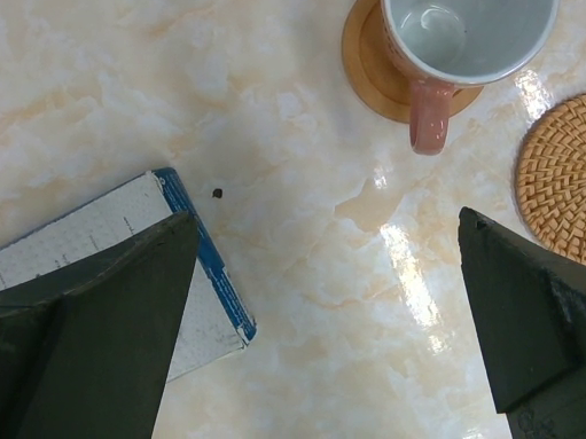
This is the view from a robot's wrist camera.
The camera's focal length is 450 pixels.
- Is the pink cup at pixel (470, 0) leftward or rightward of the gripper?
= right
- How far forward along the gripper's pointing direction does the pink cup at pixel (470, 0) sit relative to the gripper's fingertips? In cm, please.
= 13.1
